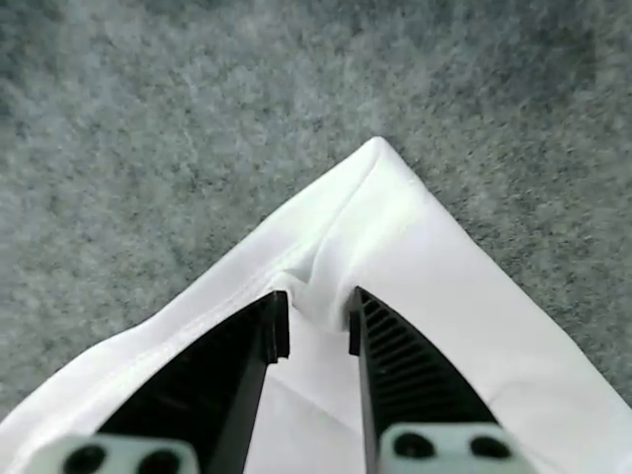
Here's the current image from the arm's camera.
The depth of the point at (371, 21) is 0.109 m.
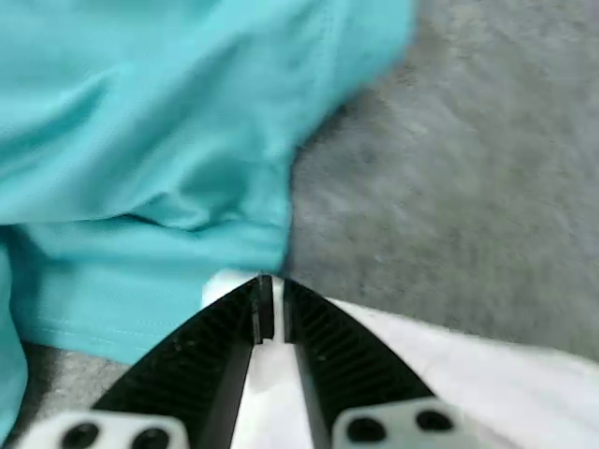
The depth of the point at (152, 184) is 0.168 m.
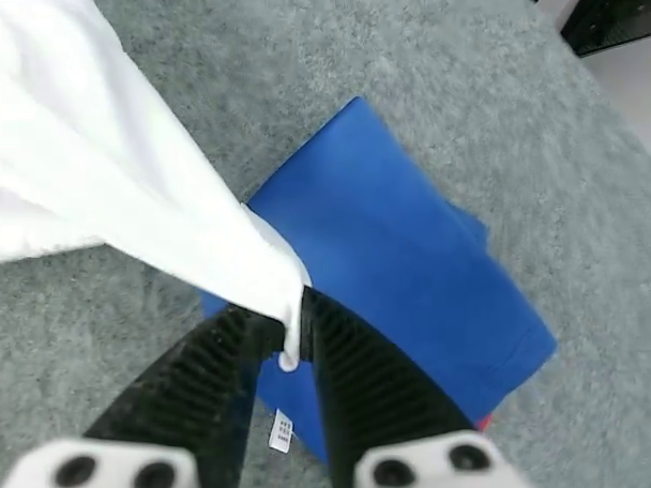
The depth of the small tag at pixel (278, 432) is 0.251 m.
